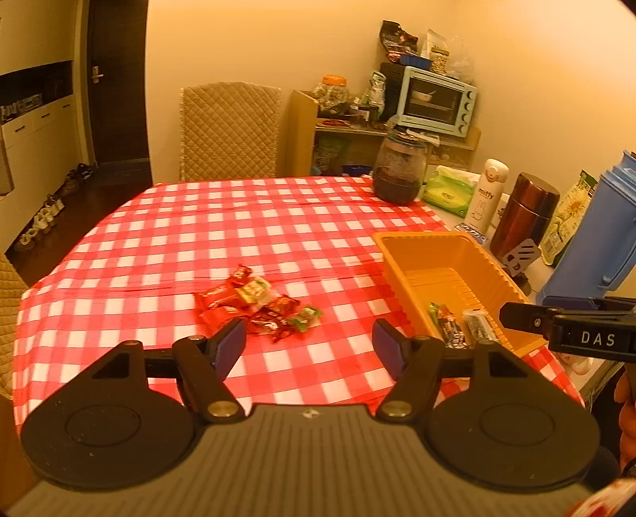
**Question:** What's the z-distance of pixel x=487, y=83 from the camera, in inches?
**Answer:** 43.9 inches

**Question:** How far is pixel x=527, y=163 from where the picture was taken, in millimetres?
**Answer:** 1003 millimetres

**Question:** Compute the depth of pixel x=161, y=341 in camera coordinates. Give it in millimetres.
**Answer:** 332 millimetres

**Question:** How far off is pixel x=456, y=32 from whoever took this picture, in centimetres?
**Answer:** 120.4 centimetres

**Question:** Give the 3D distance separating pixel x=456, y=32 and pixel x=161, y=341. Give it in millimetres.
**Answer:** 1929 millimetres

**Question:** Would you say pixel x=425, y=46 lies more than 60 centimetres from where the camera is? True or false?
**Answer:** true

